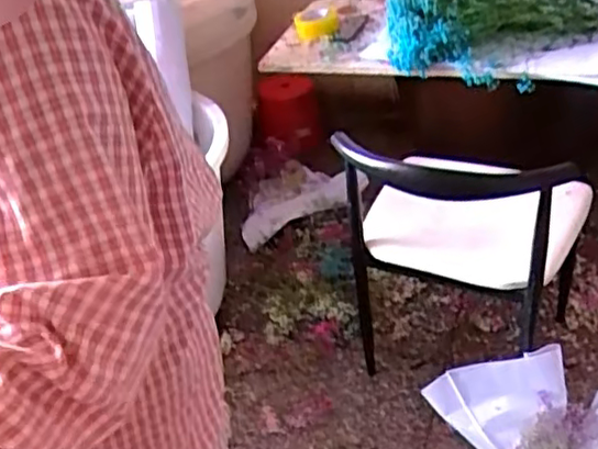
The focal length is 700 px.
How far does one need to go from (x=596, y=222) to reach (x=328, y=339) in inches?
42.22

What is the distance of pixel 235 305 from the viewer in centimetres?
208.9

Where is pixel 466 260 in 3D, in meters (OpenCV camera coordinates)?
(0.351, 0.076, 1.465)

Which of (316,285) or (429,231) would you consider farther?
(316,285)

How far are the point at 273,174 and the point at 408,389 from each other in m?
1.085

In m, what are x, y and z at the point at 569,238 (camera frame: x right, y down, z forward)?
(0.574, 0.030, 1.482)

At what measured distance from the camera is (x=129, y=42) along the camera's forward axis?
24.93 inches

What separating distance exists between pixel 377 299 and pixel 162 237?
1.302 m

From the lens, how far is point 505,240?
144.0 cm

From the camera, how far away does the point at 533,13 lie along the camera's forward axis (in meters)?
1.794

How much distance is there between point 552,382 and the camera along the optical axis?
58.07 inches

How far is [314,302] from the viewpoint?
1946 millimetres

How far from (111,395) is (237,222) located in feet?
5.761

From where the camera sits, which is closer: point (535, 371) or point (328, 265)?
point (535, 371)

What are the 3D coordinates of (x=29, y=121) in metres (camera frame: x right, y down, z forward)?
(-0.210, -0.080, 0.549)

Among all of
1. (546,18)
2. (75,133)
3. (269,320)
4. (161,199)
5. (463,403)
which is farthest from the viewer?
(269,320)

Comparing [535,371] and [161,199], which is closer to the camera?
[161,199]

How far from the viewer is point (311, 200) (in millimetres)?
2271

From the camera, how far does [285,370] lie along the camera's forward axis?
74.24 inches

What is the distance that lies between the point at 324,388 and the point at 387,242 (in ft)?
1.613

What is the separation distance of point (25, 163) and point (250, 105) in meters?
2.047

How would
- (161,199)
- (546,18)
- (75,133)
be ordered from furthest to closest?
(546,18) > (161,199) > (75,133)
